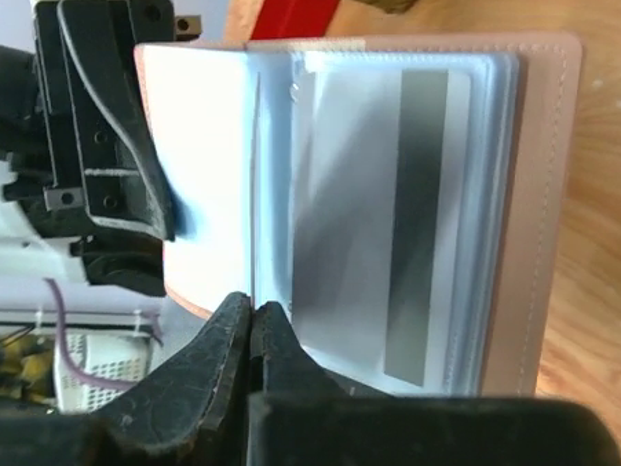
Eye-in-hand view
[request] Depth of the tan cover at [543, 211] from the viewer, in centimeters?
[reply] approximately 14.3 cm
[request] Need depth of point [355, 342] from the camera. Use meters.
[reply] approximately 0.173 m
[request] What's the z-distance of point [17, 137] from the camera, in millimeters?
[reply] approximately 330 mm
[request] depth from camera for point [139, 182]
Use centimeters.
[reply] approximately 24.0 cm
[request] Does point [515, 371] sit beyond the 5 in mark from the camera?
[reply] yep
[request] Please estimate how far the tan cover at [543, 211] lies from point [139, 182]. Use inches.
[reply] approximately 6.3 in
